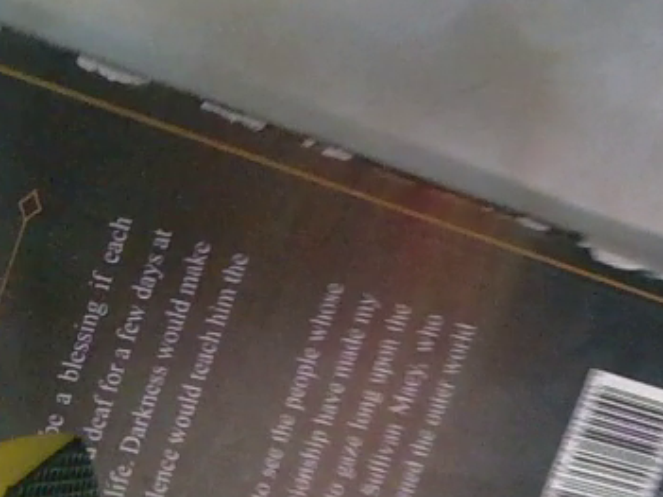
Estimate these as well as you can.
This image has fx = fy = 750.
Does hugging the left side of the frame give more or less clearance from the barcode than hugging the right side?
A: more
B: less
A
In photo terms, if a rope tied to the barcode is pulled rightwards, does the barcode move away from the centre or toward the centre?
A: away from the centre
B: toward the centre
A
